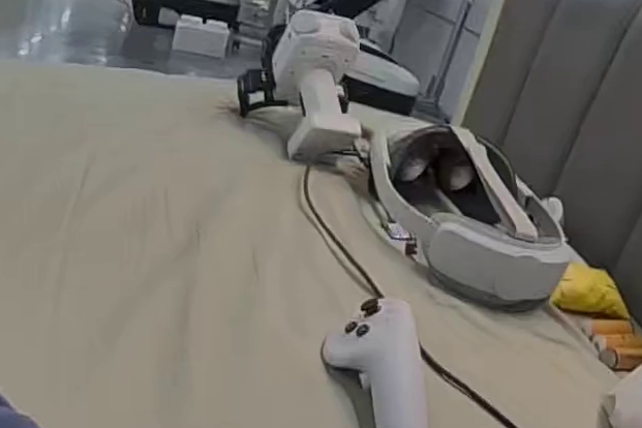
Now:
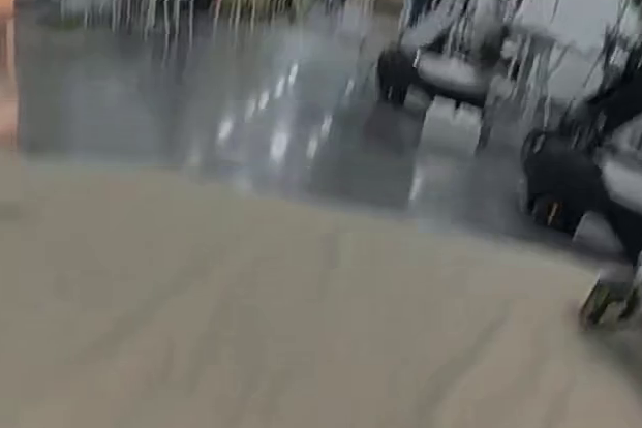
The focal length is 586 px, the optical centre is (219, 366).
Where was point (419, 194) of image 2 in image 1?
hidden
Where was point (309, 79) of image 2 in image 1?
[68, 8]
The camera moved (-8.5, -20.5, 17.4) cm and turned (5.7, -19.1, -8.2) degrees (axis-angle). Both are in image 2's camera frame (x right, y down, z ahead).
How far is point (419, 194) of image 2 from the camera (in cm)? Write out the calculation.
In image 1: hidden, so can't triangulate
Depth by eye ≈ 213.0 cm
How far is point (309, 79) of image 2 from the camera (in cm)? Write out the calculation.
In image 1: (68, 8)
Lens distortion: too large to triangulate
Depth by eye ≈ 365.4 cm
